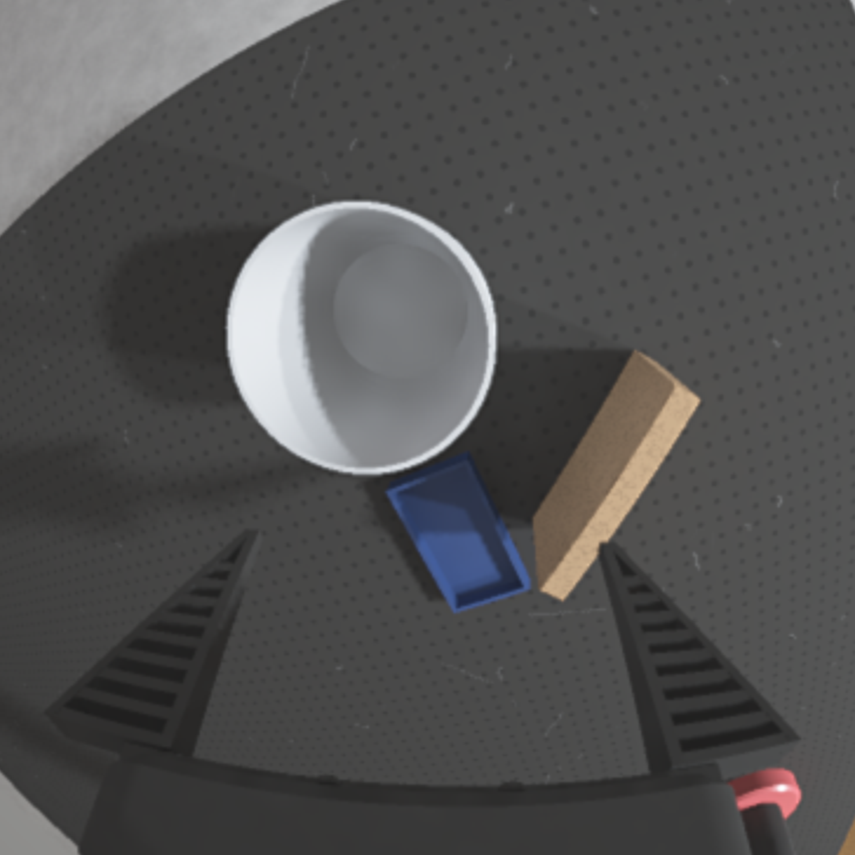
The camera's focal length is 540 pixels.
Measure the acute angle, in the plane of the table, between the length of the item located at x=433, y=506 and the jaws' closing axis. 63°
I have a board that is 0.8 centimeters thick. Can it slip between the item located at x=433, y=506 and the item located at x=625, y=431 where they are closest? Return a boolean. True
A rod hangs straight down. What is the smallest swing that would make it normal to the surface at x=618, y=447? 90°
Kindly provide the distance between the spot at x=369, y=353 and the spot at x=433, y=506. 7.8 centimeters
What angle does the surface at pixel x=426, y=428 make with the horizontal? 87°
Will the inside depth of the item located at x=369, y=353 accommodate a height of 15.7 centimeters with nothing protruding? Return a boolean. False
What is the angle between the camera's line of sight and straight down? 21°
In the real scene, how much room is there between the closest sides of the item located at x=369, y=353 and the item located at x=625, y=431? 5.6 centimeters
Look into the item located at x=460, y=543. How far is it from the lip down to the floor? 0.8 centimeters
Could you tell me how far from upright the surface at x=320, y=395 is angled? 7°
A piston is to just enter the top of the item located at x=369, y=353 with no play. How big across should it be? 7.8 centimeters
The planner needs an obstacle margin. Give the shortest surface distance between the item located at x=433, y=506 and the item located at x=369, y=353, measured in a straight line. 3.6 centimeters
